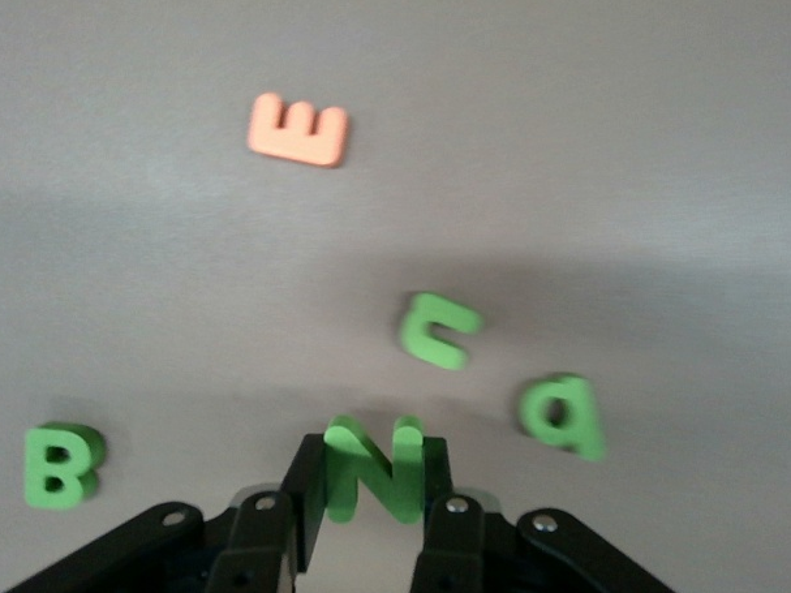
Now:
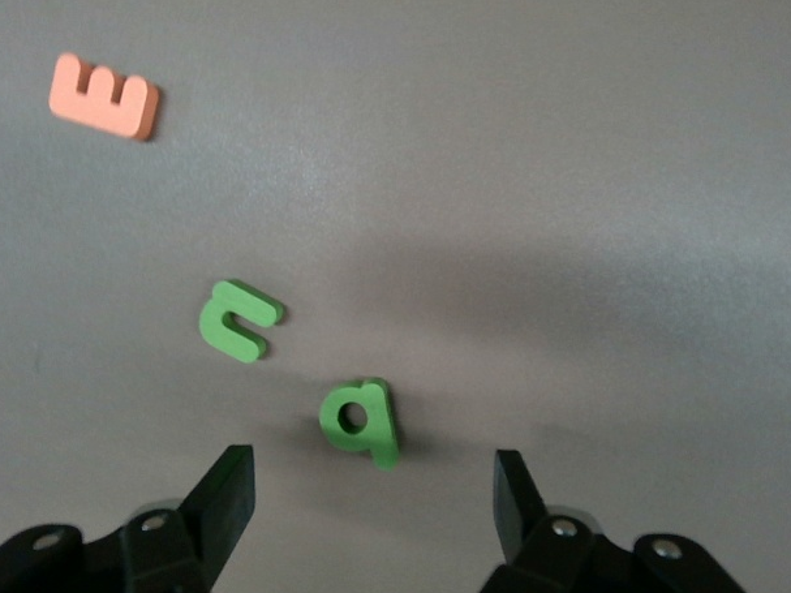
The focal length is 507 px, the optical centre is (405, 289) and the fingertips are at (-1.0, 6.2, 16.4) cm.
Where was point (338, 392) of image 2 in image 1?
[546, 390]
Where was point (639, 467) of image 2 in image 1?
out of view
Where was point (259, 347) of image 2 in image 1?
[463, 354]
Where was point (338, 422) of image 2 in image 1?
[543, 419]
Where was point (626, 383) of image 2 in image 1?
out of view
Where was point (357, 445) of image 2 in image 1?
[565, 438]
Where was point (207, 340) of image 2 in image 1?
[413, 352]
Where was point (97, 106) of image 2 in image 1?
[293, 139]
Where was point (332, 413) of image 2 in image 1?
[539, 410]
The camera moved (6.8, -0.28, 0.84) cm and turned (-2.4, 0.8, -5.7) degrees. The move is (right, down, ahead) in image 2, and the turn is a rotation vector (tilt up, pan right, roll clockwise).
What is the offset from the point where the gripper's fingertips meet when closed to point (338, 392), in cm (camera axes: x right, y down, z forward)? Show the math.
Same point in image 1: (546, 390)
Lens distortion: small
Without the rotation = (546, 390) rotated by (2.4, -0.8, 5.7) degrees = (528, 381)
Parallax in x = 528 - 338 = 190 px
Pixels from centre = 528 - 405 = 123 px
Depth = (focal length × move right - pixels from centre × move ahead) / parallax = (507 × 6.8 - 123 × 0.84) / 190 = (3447.6 - 103.32) / 190 = 3344.28 / 190 = 17.6 cm
Right of the camera = (x - centre x) × depth / focal length = (338 - 405) × 17.6 / 507 = -2.3 cm
Down from the camera = (y - centre y) × depth / focal length = (392 - 289) × 17.6 / 507 = 3.6 cm
Offset = (right, down, depth) - fingertips = (-2.3, 3.6, 17.6) - (-1.0, 6.2, 16.4) = (-1.3, -2.6, 1.2) cm
If I closed now, would that point be between the fingertips? no
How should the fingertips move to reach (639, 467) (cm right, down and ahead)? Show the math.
Same point in image 1: out of view, so can't triangulate
Depth by eye ≈ 18.6 cm
Right of the camera = (x - centre x) × depth / focal length = (639 - 405) × 18.6 / 507 = 8.6 cm
Down from the camera = (y - centre y) × depth / focal length = (467 - 289) × 18.6 / 507 = 6.5 cm
Offset = (right, down, depth) - fingertips = (8.6, 6.5, 18.6) - (-1.0, 6.2, 16.4) = (9.6, 0.3, 2.2) cm
If I closed now, would that point be between the fingertips? no
